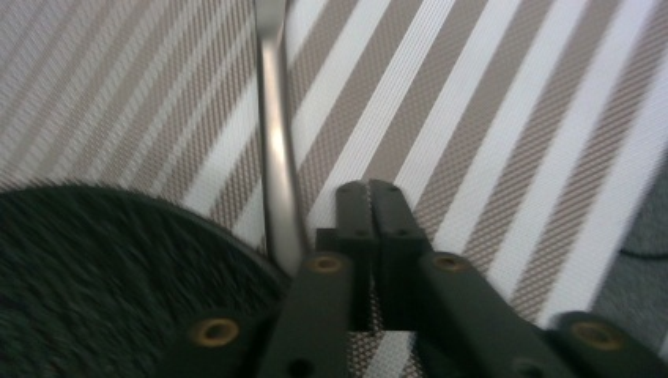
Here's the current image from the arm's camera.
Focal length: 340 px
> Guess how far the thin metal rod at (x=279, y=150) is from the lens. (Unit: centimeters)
~12.9 centimeters
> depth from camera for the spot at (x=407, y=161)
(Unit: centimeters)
~12.9 centimeters
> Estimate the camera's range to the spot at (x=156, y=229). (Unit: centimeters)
~10.9 centimeters
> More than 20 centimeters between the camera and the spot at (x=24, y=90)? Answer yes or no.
No
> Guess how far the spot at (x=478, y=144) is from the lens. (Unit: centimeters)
~12.8 centimeters
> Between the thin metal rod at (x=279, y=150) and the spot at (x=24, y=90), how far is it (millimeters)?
~108 millimeters
